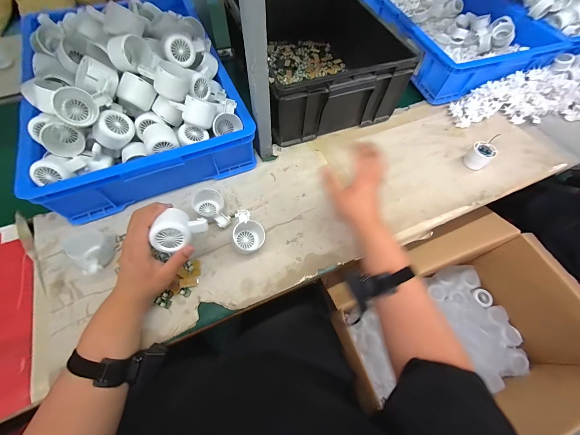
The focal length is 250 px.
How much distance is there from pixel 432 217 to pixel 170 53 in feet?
2.11

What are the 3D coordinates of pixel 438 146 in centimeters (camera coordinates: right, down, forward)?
(40.0, -19.0, 67.5)

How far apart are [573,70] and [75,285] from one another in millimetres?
1449

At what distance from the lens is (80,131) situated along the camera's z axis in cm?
46.3

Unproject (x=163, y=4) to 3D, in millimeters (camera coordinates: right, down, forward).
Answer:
(-357, -600, 709)

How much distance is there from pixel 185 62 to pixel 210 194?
27.1 centimetres

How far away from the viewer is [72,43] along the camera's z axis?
0.47 meters

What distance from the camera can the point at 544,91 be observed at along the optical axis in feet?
2.49

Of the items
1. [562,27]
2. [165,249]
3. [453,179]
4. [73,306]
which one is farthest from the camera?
[562,27]

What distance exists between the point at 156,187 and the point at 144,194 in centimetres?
3.1

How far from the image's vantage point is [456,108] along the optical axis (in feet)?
2.43

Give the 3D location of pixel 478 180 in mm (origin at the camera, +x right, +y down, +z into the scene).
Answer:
(471, -91, 627)

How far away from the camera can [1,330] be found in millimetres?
430

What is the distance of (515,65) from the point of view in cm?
71.7

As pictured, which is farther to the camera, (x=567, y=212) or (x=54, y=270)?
(x=567, y=212)

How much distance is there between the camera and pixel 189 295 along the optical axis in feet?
1.51

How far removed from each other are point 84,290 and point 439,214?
0.73 metres

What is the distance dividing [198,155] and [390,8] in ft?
2.67

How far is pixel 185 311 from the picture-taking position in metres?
0.45

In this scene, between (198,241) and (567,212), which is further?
(567,212)

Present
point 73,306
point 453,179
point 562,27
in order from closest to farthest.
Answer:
point 73,306
point 453,179
point 562,27

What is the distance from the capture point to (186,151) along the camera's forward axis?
47.4 centimetres

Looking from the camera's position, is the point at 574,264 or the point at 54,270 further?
the point at 574,264
